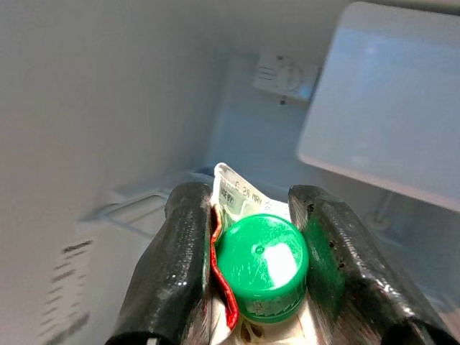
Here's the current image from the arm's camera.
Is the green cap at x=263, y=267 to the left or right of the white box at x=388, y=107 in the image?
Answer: left
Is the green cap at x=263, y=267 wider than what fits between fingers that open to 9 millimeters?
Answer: yes
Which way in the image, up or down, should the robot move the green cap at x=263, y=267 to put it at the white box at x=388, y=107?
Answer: up
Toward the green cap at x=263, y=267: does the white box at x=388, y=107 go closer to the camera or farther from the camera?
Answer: closer
